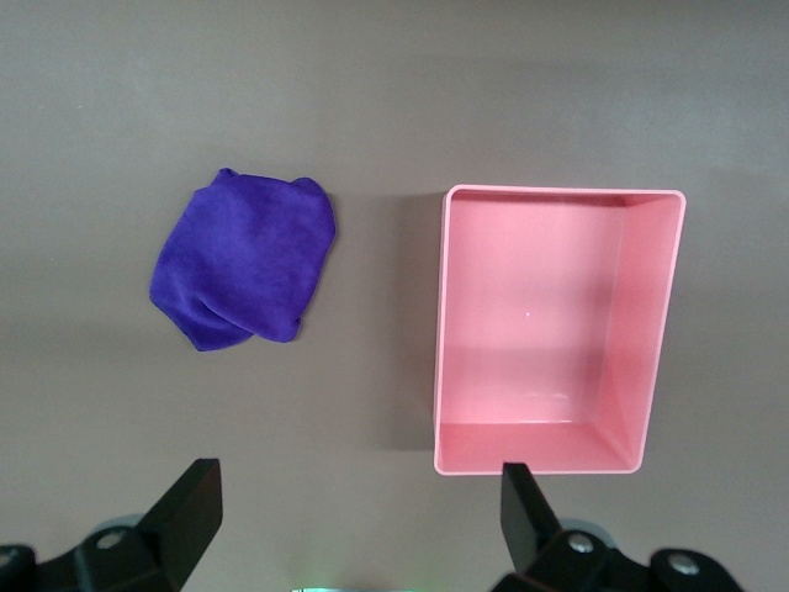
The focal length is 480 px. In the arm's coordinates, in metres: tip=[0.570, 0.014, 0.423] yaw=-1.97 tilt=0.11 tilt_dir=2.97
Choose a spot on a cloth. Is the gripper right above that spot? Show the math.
Cloth: at (237, 271)
Spot straight below the gripper: (376, 269)
Gap right in the image: about -0.162 m
Gap up in the image: about 0.002 m
Image right, in the arm's axes = (cos(yaw), sin(yaw)) = (cos(-1.97), sin(-1.97)) = (-0.389, -0.921)
Image up, in the arm's axes = (-sin(yaw), cos(yaw)) = (0.921, -0.389)
Move = gap right * image right + gap up * image up = -0.162 * (-0.389, -0.921) + 0.002 * (0.921, -0.389) = (0.065, 0.148) m
Goal = tip + move = (0.570, 0.014) + (0.065, 0.148) = (0.635, 0.162) m
Length of the move = sqrt(0.065^2 + 0.148^2) = 0.162 m
Lined up (within 0.02 m)? 0.162 >= 0.02, so no
